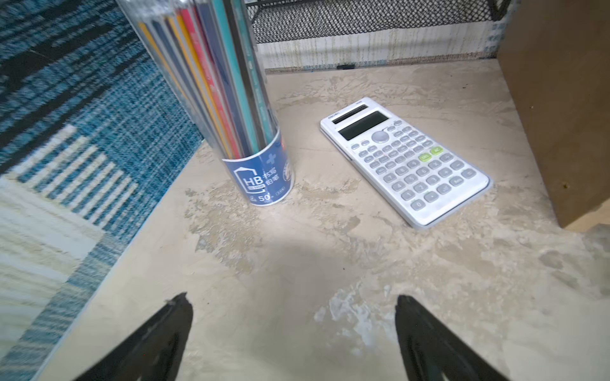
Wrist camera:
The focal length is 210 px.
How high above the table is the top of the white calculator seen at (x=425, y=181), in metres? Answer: 0.02
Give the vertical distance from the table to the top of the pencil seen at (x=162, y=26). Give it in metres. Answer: 0.16
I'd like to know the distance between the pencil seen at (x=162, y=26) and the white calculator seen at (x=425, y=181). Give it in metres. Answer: 0.22
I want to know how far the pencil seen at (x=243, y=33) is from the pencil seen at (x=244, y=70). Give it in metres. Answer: 0.02
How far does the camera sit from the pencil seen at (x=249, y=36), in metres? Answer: 0.14
